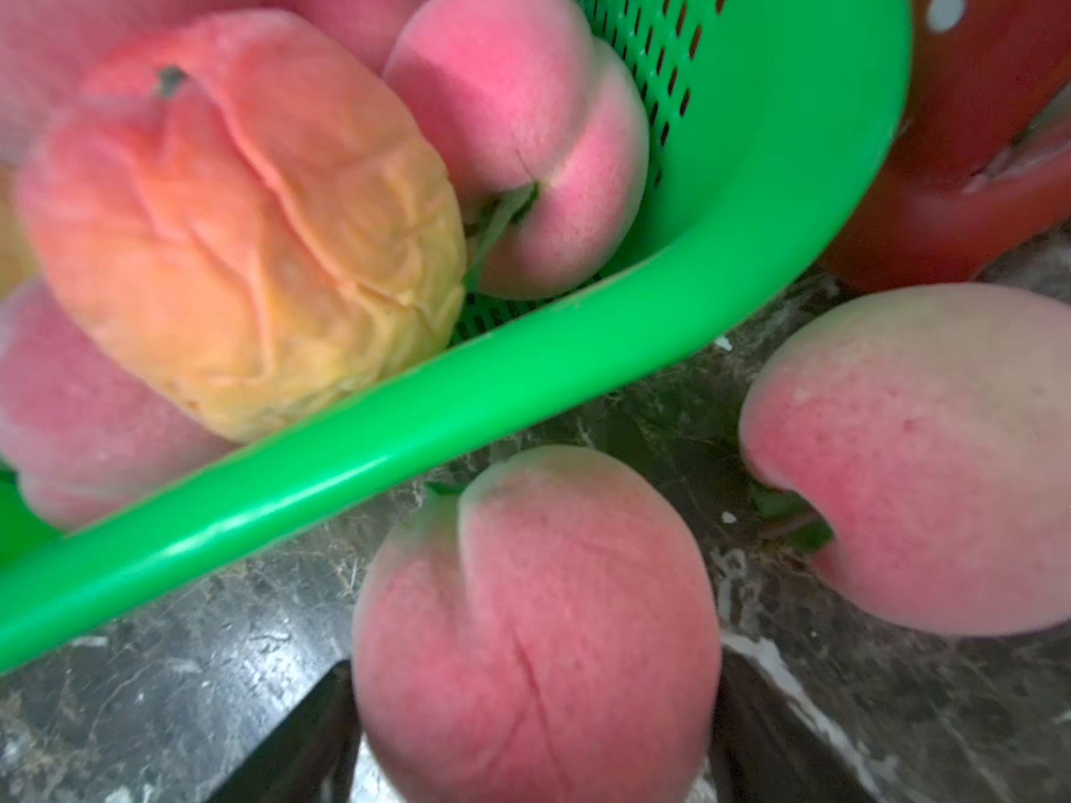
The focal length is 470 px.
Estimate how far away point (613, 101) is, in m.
0.11
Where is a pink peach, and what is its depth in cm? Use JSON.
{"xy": [535, 614], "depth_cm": 7.0}
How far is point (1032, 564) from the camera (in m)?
0.08
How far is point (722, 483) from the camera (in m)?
0.15
